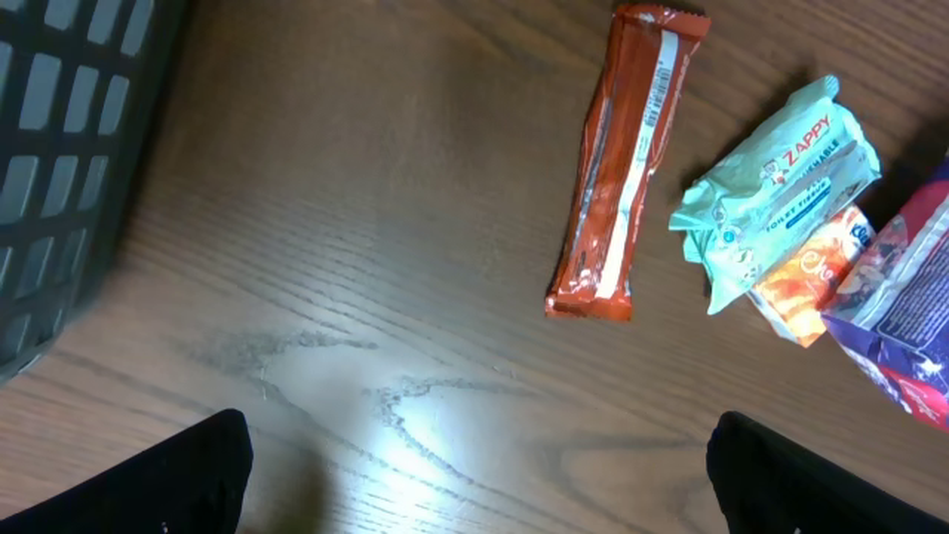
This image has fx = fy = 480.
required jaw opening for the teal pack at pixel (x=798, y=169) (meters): 0.063
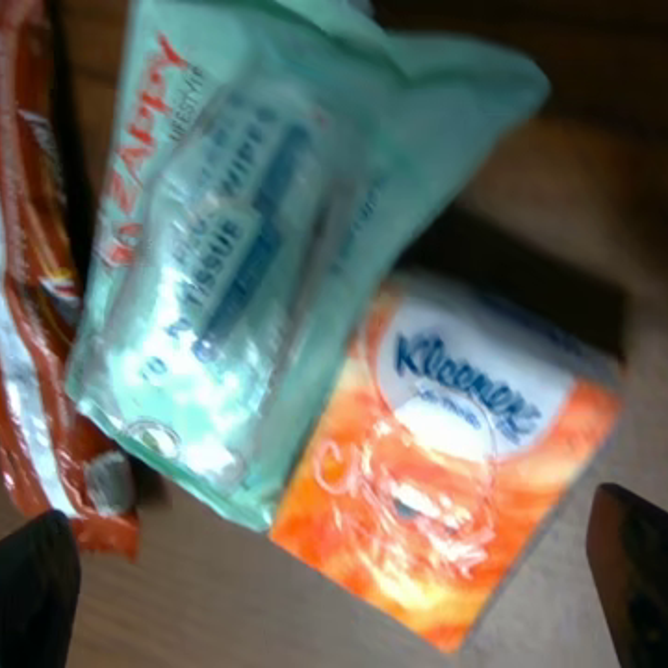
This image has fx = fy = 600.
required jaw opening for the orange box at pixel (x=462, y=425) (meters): 0.047
